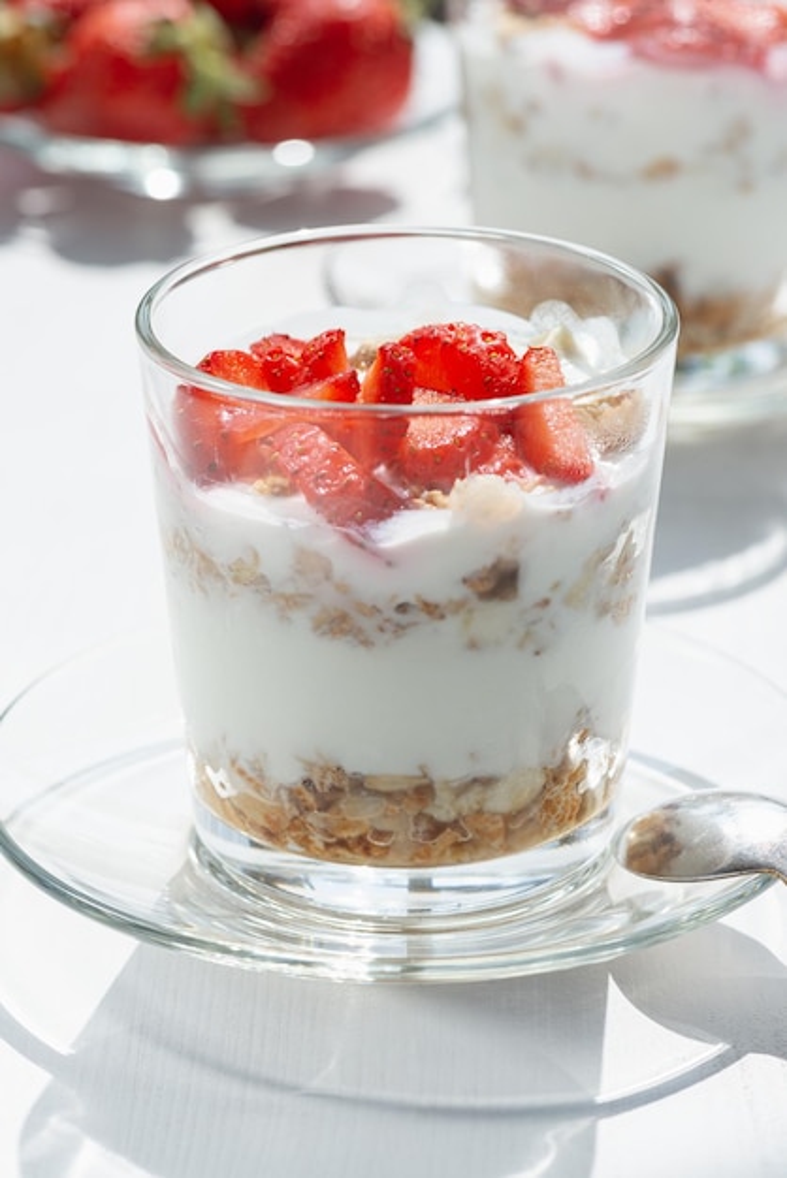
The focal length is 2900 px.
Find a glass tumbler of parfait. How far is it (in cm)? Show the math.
Pixel: (403, 559)
Opposite edges: (403, 921), (409, 232)
Span in pixels = sqrt((409 - 403)^2 + (921 - 232)^2) = 689 px
Real span: about 10.0 cm
Depth = focal length * real span / span in pixels = 2900 * 10.0 / 689 = 42.1 cm
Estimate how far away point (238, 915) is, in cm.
42.5
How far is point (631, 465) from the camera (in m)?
0.42
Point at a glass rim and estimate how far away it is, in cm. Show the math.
Pixel: (398, 232)
Opposite edges: (134, 318), (676, 315)
Span in pixels = sqrt((676 - 134)^2 + (318 - 315)^2) = 542 px
Real span: about 8.1 cm
Depth = focal length * real span / span in pixels = 2900 * 8.1 / 542 = 43.3 cm
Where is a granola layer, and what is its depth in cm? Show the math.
Pixel: (409, 810)
Opposite edges: (217, 813), (605, 802)
Span in pixels = sqrt((605 - 217)^2 + (813 - 802)^2) = 388 px
Real span: about 5.7 cm
Depth = focal length * real span / span in pixels = 2900 * 5.7 / 388 = 42.6 cm
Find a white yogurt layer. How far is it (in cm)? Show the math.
Pixel: (411, 625)
Opposite edges: (174, 640), (641, 610)
Span in pixels = sqrt((641 - 174)^2 + (640 - 610)^2) = 468 px
Real span: about 6.7 cm
Depth = focal length * real span / span in pixels = 2900 * 6.7 / 468 = 41.5 cm
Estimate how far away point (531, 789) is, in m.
0.43
